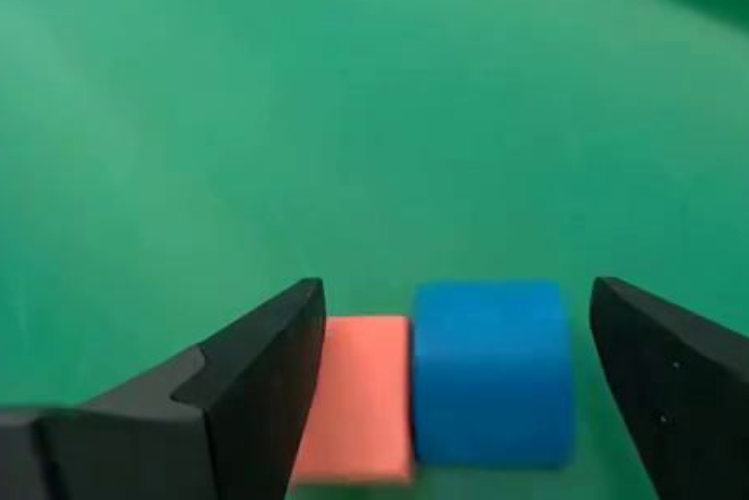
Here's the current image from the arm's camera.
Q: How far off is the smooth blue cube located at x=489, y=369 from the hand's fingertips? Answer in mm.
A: 18 millimeters
